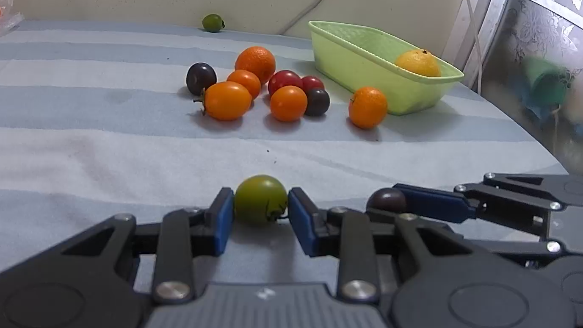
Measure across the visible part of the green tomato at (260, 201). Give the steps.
Physical span ≈ 2.5 cm
Edges: (260, 175), (260, 224)
Span in pixels = 224 - 175 = 49 px
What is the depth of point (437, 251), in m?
0.076
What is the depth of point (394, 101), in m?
0.301
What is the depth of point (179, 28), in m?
0.447
